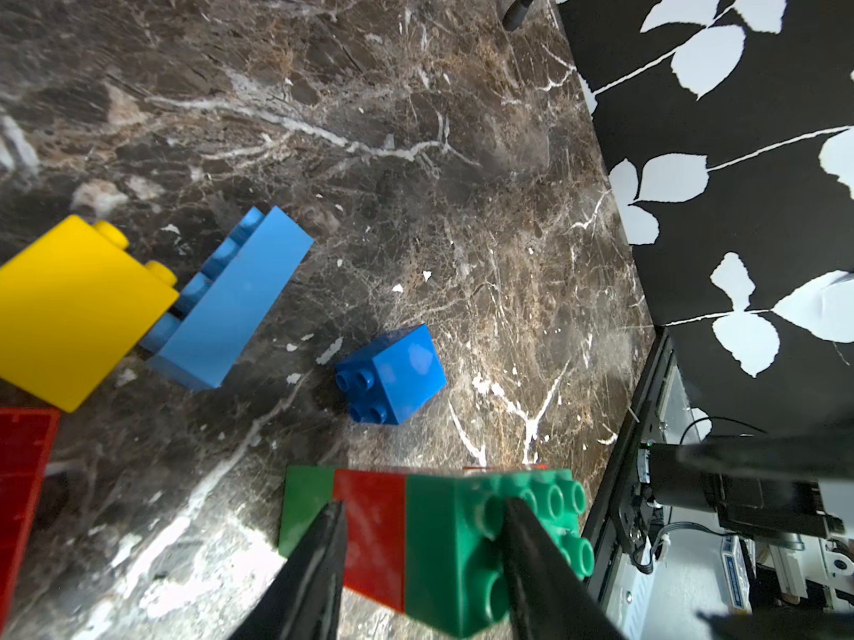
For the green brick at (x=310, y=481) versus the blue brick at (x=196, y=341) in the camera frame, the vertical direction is down.
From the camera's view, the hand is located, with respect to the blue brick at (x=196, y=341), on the right.
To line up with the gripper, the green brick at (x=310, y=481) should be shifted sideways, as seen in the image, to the right.
